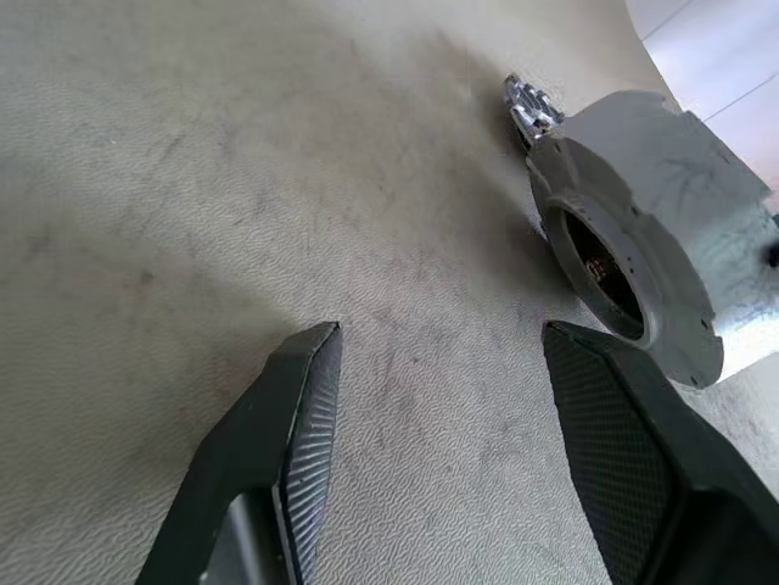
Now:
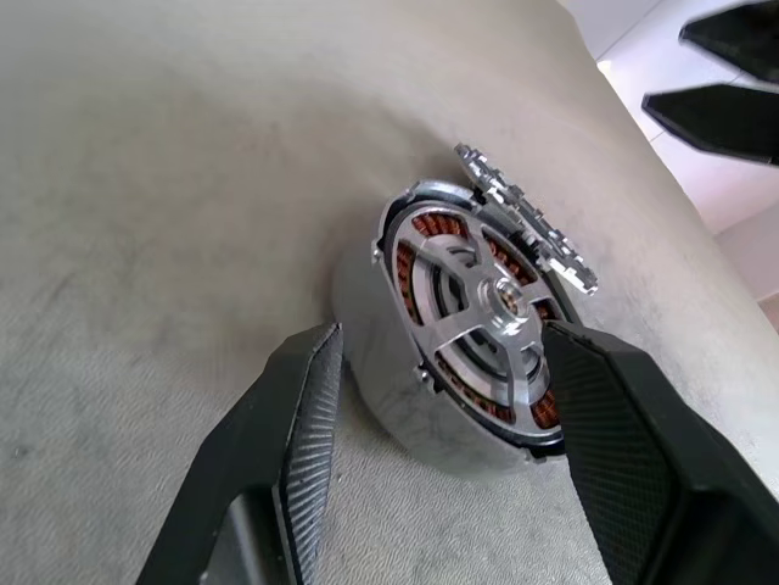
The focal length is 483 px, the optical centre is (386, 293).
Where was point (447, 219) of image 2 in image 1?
moved
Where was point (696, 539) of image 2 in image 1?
on the gripper
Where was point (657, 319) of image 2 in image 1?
hidden
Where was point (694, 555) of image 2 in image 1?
on the gripper
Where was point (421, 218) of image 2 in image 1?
moved
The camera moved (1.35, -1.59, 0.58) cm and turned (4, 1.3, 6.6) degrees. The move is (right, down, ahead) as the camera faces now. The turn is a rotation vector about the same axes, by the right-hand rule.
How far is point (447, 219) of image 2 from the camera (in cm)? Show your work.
Same point in image 1: it moved, so can't triangulate
Estimated depth: about 14.8 cm
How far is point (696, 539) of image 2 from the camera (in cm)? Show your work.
Same point in image 1: it moves with the camera, so can't triangulate
Estimated depth: about 5.7 cm
